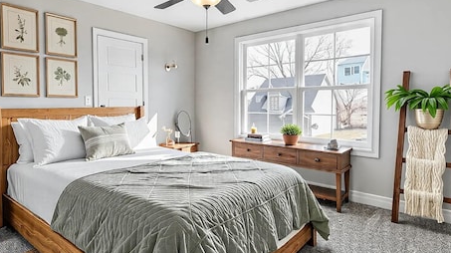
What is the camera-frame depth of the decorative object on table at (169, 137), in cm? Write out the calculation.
Edges: (167, 127), (169, 146)
Physical size across the line of sight ≈ 30.9 cm
Size in the image = √((169 − 167)² + (146 − 127)²) = 19 px
Focal length ≈ 300 px
Depth = focal length × physical size / size in the image = 300 × 30.9 / 19 = 487.9 cm
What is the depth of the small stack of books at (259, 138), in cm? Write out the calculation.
Edges: (244, 137), (271, 139)
Physical size across the line of sight ≈ 38.1 cm
Size in the image = √((271 − 244)² + (139 − 137)²) = 27 px
Depth = focal length × physical size / size in the image = 300 × 38.1 / 27 = 423.3 cm
